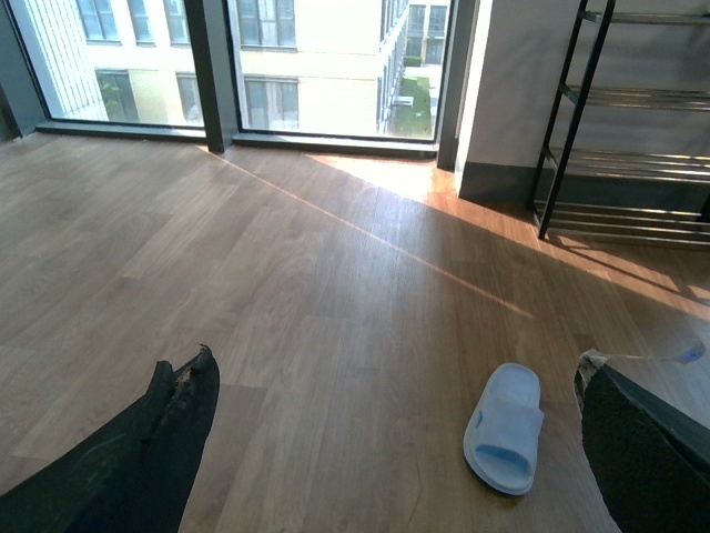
Query: Determine whether pixel 118,421 or pixel 682,150 is closer to the camera. Tell me briefly.
Result: Pixel 118,421.
Query: How far does pixel 178,124 lie from the point of view of this shot? A rough figure will do. Tell me briefly.
Result: 1809 millimeters from the camera.
Query: closer one? pixel 57,106 / pixel 224,325
Tell me briefly.
Result: Pixel 224,325, it seems.
Query: Is pixel 530,502 in excess of 400 millimeters from the lens?
Result: Yes.
Query: Looking at this photo, what's the depth of pixel 661,428? A rough figure will do. Tell me briefly.
Result: About 74 millimeters from the camera.
